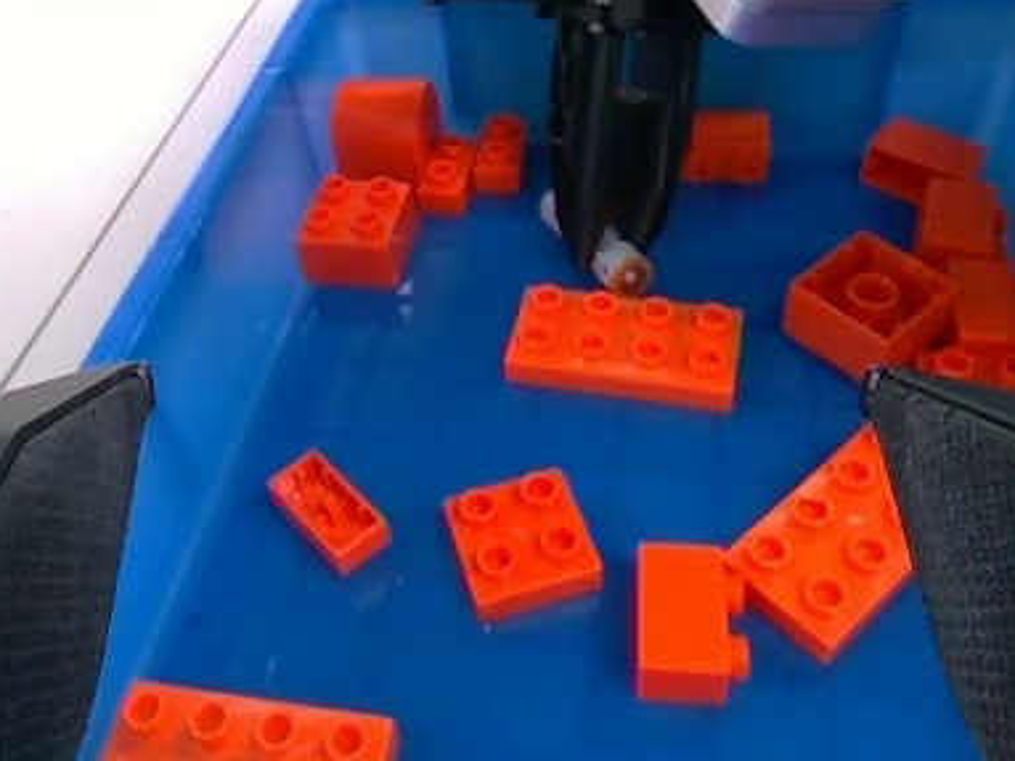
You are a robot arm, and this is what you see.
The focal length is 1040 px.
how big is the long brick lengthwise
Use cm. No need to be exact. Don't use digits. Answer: Six centimetres.
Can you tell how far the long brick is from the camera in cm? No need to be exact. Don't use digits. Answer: Twenty-eight centimetres.
